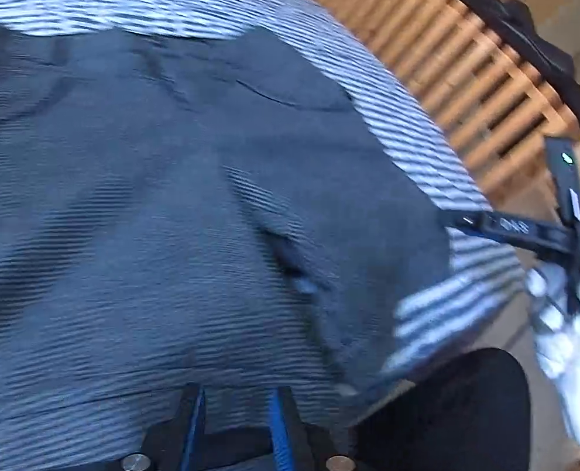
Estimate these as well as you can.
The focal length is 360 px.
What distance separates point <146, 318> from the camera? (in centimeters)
about 17.8 centimeters

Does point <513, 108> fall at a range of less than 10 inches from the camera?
no

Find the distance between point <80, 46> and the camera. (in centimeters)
about 30.4 centimeters

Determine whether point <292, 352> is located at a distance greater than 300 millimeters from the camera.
no

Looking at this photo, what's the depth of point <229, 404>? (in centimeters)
about 17.0 centimeters

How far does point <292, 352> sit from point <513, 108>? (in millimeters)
about 706 millimeters

